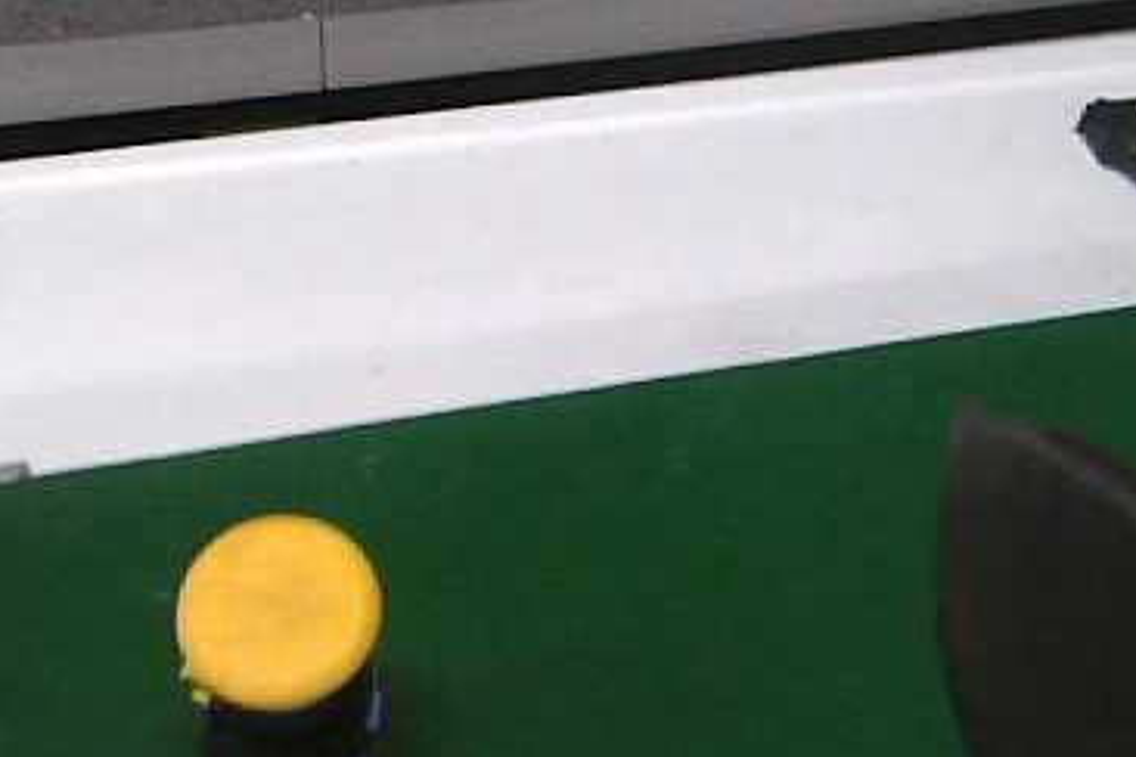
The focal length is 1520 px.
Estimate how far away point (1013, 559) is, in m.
0.100
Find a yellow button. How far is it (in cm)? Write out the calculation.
Position in the image: (277, 600)
Edges: (178, 611), (380, 611)
Span in pixels = 380 − 178 = 202 px
Actual span ≈ 3.8 cm
Distance = focal length × actual span ÷ span in pixels = 1520 × 3.8 ÷ 202 = 28.6 cm
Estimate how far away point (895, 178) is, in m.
0.561
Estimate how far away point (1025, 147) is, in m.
0.574
